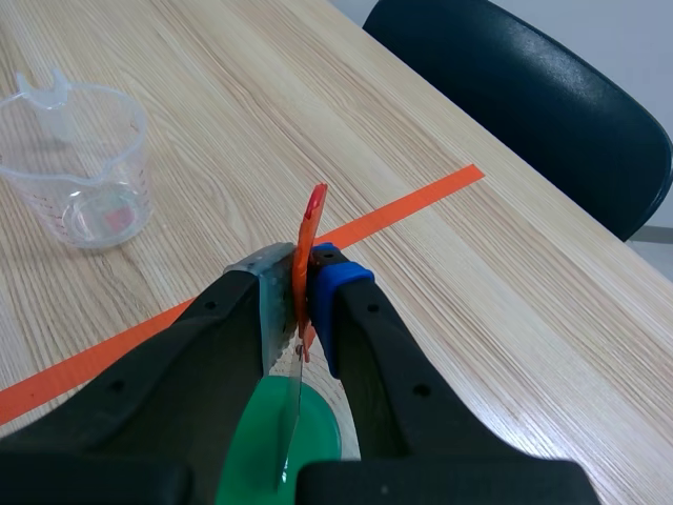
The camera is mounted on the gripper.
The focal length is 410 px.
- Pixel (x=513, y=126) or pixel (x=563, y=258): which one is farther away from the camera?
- pixel (x=513, y=126)
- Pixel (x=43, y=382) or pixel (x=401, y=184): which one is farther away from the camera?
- pixel (x=401, y=184)
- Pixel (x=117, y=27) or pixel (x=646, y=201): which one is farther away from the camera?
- pixel (x=117, y=27)
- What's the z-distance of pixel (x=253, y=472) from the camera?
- around 8.5 inches
